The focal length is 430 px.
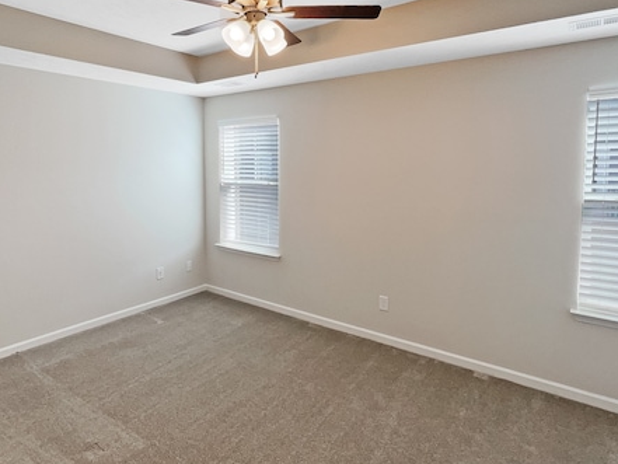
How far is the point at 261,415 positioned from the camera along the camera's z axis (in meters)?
2.58

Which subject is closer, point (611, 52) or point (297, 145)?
point (611, 52)

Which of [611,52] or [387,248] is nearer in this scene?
[611,52]

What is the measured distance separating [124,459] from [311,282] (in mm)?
2394

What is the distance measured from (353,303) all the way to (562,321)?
1.64 metres

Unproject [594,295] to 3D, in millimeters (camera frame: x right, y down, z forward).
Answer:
(1856, 421, 2844)

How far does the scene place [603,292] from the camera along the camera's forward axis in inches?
111

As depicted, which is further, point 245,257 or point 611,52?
point 245,257

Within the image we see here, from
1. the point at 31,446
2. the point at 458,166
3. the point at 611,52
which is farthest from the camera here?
the point at 458,166

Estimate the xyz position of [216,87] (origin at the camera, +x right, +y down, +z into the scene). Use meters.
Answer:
(-0.93, -1.43, 4.35)

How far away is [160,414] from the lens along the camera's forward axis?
8.42 ft

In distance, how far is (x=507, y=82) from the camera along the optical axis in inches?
120

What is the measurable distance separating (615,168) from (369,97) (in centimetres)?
183

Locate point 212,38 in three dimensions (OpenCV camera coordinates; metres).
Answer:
(-0.79, -1.56, 3.57)

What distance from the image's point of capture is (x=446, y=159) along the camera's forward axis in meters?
3.34

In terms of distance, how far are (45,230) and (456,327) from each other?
353 centimetres

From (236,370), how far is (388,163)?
2080mm

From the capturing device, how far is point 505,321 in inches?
124

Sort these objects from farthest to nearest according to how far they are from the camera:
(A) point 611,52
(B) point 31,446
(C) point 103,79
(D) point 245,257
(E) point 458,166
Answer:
(D) point 245,257, (C) point 103,79, (E) point 458,166, (A) point 611,52, (B) point 31,446

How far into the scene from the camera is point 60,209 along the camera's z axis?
3.71 m

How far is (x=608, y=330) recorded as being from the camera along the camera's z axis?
9.05ft

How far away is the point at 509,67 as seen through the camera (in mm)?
3047

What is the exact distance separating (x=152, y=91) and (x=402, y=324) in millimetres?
3367
